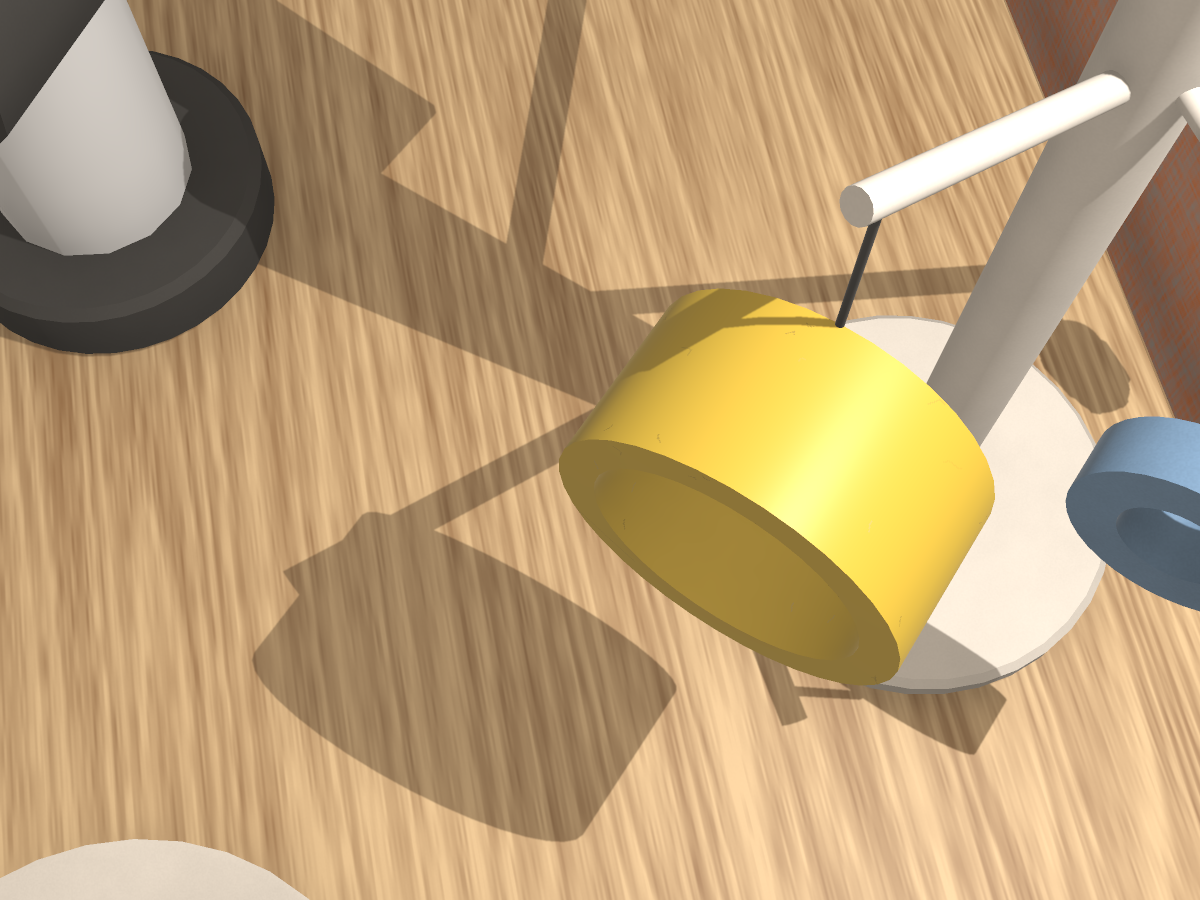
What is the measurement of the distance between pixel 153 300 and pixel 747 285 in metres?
0.25

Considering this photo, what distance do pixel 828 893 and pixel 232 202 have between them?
1.174 feet

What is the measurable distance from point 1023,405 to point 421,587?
25.2 centimetres

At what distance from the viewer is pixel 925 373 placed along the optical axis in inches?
22.70

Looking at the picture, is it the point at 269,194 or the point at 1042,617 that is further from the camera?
the point at 269,194

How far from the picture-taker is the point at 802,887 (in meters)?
0.51

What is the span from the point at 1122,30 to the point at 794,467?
0.12 metres

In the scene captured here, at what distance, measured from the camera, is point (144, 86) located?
1.731 ft

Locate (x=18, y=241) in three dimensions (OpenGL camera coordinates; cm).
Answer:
(-23.6, 8.5, -57.3)

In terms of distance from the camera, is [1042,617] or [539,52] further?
[539,52]

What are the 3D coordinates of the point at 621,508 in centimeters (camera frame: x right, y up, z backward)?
(0.6, -1.5, -37.4)

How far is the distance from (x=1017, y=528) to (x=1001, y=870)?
129 mm

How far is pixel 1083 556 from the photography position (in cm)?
54.6

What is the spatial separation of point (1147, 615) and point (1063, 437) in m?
0.08

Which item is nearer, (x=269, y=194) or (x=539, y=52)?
(x=269, y=194)

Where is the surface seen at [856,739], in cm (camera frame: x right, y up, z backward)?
(9.6, -10.9, -53.0)

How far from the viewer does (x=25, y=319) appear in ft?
1.86

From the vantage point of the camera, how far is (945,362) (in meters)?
0.45

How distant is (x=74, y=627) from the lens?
1.787 feet

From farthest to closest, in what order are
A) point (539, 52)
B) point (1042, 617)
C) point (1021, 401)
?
1. point (539, 52)
2. point (1021, 401)
3. point (1042, 617)

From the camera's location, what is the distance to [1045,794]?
0.52 m

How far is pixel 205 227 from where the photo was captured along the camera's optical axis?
1.891 ft

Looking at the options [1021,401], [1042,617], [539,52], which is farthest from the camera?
[539,52]
